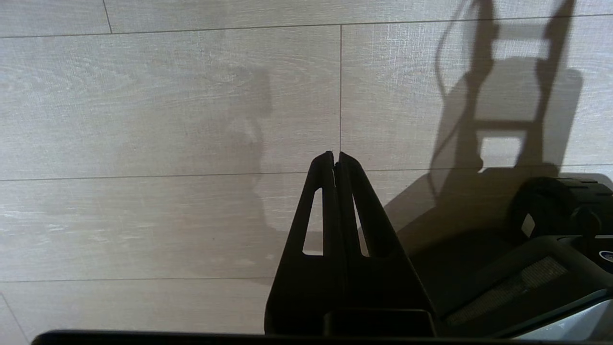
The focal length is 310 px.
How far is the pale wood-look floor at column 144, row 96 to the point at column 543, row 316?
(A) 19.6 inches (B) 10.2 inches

A

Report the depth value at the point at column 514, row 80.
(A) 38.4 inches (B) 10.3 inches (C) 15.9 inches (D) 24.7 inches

C

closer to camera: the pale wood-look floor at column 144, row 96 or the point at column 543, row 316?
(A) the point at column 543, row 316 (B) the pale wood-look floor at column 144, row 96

A

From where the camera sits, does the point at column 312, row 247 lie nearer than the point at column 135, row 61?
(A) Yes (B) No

B

